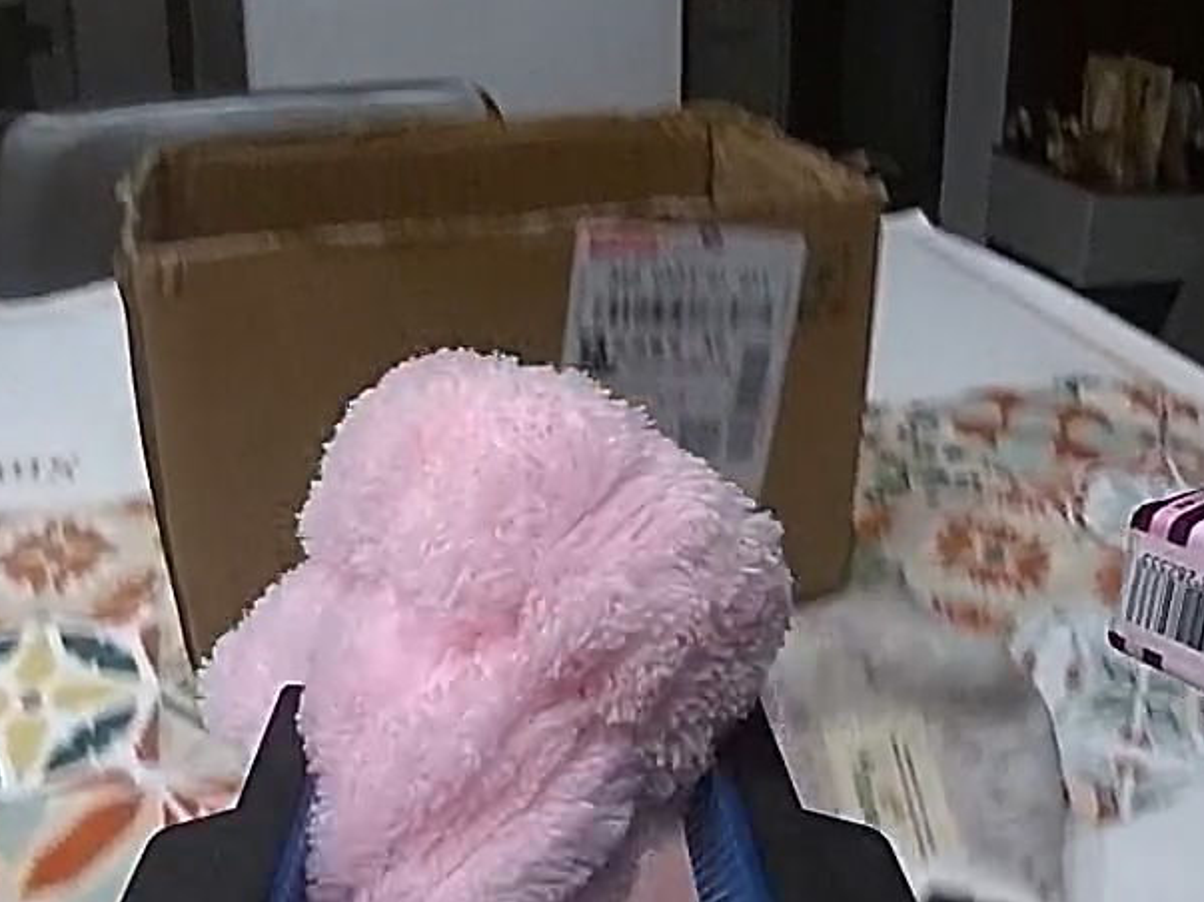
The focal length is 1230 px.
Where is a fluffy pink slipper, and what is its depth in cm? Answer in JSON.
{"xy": [524, 623], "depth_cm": 9.4}
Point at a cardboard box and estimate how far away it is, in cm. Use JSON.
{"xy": [280, 272], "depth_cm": 33.7}
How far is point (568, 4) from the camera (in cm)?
157.8
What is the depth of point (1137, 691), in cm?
37.7
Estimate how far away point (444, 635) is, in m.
0.10
